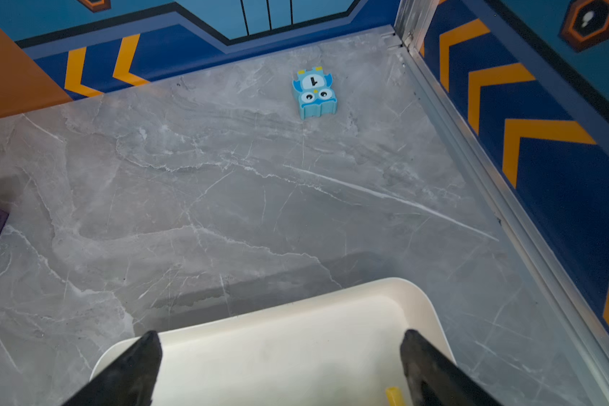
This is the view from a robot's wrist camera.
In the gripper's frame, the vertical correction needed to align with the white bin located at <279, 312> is 8 cm down.
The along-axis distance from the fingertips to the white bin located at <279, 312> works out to 9 cm.
